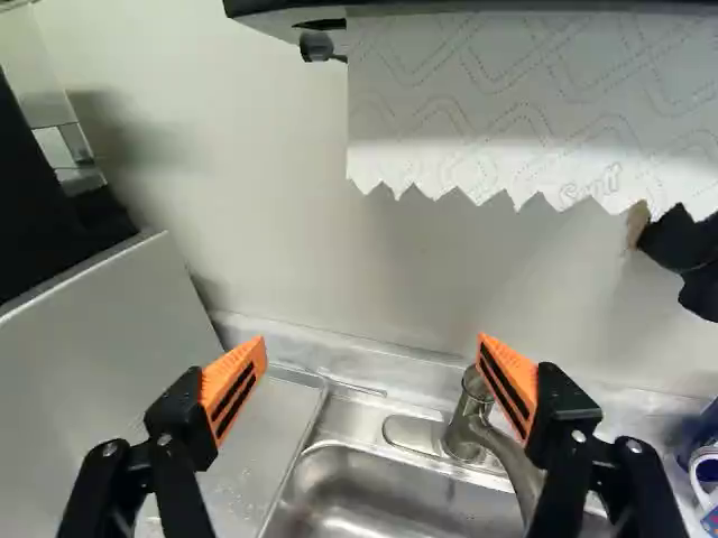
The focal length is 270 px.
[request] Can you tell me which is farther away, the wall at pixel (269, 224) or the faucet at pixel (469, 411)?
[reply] The wall
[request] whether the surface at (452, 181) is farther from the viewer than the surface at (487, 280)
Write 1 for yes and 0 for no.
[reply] 0
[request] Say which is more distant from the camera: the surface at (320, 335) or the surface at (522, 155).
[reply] The surface at (320, 335)
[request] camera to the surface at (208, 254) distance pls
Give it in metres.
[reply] 0.499 m
